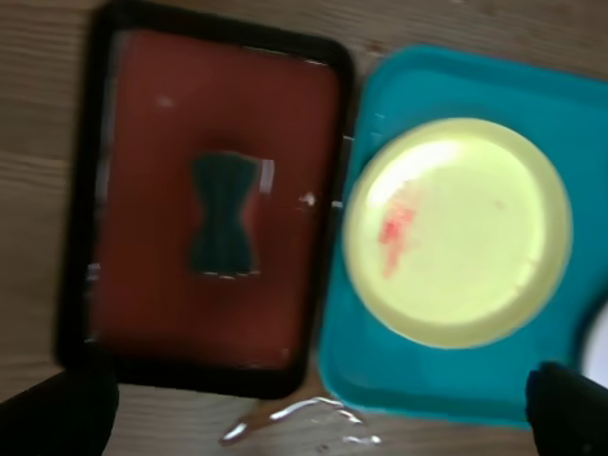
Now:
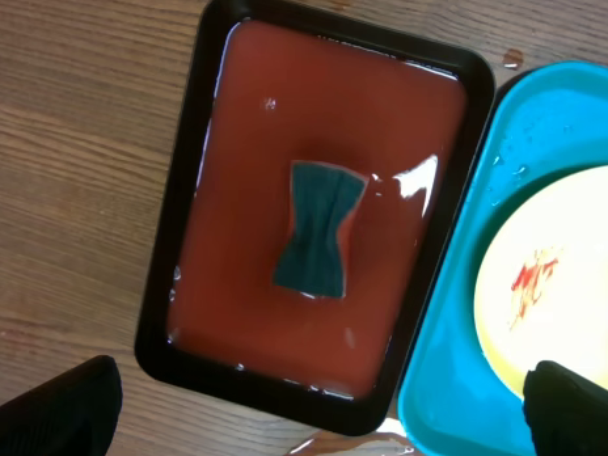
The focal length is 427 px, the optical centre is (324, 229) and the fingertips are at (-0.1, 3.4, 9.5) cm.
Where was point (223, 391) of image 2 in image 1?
[153, 380]
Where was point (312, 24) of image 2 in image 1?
[192, 28]
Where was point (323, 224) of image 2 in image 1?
[226, 208]
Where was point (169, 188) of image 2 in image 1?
[75, 191]
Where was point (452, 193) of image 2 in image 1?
[335, 166]
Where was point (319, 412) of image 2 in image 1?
[245, 383]
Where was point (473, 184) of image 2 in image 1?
[352, 157]
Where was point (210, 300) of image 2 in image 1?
[128, 296]
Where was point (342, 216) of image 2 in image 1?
[242, 198]
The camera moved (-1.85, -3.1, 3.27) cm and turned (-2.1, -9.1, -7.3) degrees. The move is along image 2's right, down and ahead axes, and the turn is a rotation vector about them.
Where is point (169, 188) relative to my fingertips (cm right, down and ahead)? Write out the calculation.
Same point in image 1: (75, 191)
Lens distortion: small
Corrected for the turn = (75, 191) rotated by (2.1, 9.1, 7.3) degrees = (165, 153)
Parallax in y = 153 − 188 = -35 px
Pixels from centre = 153 − 229 = -76 px
Depth = (focal length × move down − pixels from centre × move ahead) / parallax = (427 × (-3.1) − (-76) × 3.27) / (-35) = (-1323.7 − (-248.52)) / (-35) = -1075.18 / (-35) = 30.7 cm
Right of the camera = (x − centre x) × depth / focal length = (169 − 324) × 30.7 / 427 = -11.1 cm
Down from the camera = (y − centre y) × depth / focal length = (188 − 229) × 30.7 / 427 = -2.9 cm
Offset = (right, down, depth) − fingertips = (-11.1, -2.9, 30.7) − (-0.1, 3.4, 9.5) = (-11.0, -6.3, 21.2) cm
If I closed now, would that point be between the fingertips? no
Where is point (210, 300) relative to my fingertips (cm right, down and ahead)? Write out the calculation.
Same point in image 1: (128, 296)
Lens distortion: small
Corrected for the turn = (128, 296) rotated by (2.1, 9.1, 7.3) degrees = (200, 257)
Parallax in y = 257 − 300 = -43 px
Pixels from centre = 257 − 229 = 28 px
Depth = (focal length × move down − pixels from centre × move ahead) / parallax = (427 × (-3.1) − 28 × 3.27) / (-43) = (-1323.7 − 91.56) / (-43) = -1415.26 / (-43) = 32.9 cm
Right of the camera = (x − centre x) × depth / focal length = (210 − 324) × 32.9 / 427 = -8.8 cm
Down from the camera = (y − centre y) × depth / focal length = (300 − 229) × 32.9 / 427 = 5.5 cm
Offset = (right, down, depth) − fingertips = (-8.8, 5.5, 32.9) − (-0.1, 3.4, 9.5) = (-8.7, 2.1, 23.4) cm
If I closed now, would that point be between the fingertips? no
